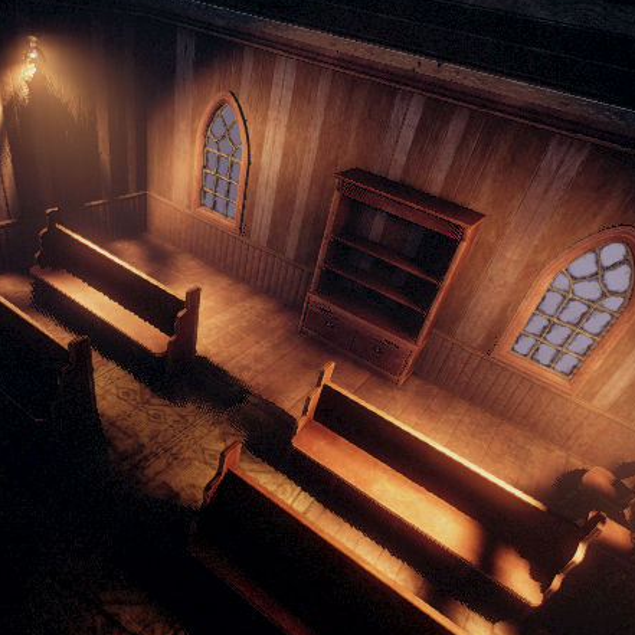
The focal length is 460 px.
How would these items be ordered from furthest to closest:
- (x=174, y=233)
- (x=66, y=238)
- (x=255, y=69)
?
1. (x=174, y=233)
2. (x=255, y=69)
3. (x=66, y=238)

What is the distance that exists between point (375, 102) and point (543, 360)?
660 cm

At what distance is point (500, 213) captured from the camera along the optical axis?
6.40m

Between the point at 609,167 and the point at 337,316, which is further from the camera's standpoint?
the point at 337,316

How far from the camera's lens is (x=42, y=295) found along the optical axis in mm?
7248

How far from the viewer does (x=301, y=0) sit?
6.84 metres

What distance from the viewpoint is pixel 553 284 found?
14393 millimetres

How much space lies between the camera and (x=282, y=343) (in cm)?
766

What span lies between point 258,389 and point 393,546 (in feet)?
9.16

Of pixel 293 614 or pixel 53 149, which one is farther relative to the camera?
pixel 53 149

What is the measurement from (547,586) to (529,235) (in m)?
4.12

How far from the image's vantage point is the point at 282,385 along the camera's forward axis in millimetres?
6761

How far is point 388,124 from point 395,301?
8.27 ft

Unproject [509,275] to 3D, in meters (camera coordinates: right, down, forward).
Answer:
(2.55, -0.52, 6.60)

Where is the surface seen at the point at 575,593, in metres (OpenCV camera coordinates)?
(2.79, 3.02, 4.96)

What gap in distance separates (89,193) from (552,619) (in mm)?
9335

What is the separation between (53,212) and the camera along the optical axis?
6938mm

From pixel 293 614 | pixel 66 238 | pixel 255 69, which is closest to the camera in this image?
pixel 293 614

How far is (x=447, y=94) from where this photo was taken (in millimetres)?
6221

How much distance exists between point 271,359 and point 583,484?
4457 millimetres

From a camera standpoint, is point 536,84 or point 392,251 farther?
point 392,251

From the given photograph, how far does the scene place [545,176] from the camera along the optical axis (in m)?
6.03

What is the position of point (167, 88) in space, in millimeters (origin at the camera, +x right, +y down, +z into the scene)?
(-2676, -3983, 8458)
